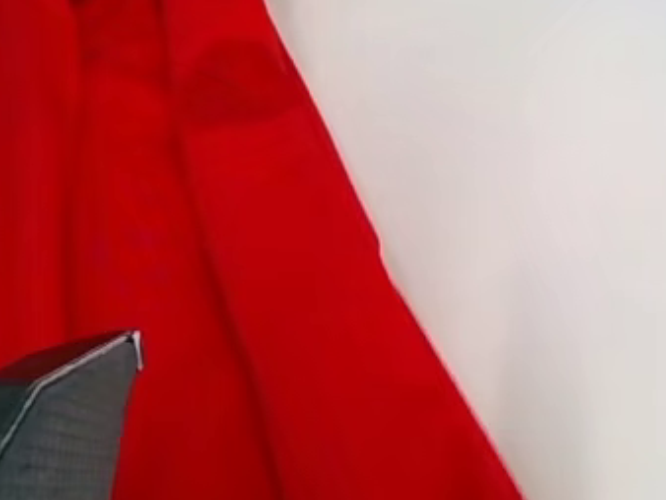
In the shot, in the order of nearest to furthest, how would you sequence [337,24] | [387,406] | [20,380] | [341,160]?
[20,380], [387,406], [341,160], [337,24]

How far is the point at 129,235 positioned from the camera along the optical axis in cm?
20.8

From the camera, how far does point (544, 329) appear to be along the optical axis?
18.2cm

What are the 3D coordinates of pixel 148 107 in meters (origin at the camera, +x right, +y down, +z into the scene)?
(-0.057, -0.044, 0.246)

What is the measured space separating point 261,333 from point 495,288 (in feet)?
0.194

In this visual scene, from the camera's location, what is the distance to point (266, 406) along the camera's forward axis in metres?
0.166

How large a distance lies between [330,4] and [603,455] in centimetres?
19.5

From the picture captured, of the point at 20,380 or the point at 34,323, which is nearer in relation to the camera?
the point at 20,380

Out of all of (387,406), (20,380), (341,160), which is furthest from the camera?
(341,160)

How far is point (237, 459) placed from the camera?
16.3cm

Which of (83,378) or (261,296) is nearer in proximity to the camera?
(83,378)

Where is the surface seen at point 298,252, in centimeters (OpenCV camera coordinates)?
(-0.8, 0.1, 19.3)

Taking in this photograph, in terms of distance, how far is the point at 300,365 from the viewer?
17.1 cm

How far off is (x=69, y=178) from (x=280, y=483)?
0.372 feet

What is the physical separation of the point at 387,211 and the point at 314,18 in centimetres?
10.3

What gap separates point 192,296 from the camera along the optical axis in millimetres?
194

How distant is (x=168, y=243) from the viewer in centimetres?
20.6

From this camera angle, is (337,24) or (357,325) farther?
(337,24)

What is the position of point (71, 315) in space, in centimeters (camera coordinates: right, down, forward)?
(-6.2, 1.6, 18.9)

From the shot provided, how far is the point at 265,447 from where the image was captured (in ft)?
0.539

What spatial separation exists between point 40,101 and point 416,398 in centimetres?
14.8

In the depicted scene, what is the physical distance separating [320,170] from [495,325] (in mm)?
65

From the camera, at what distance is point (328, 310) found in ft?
0.592
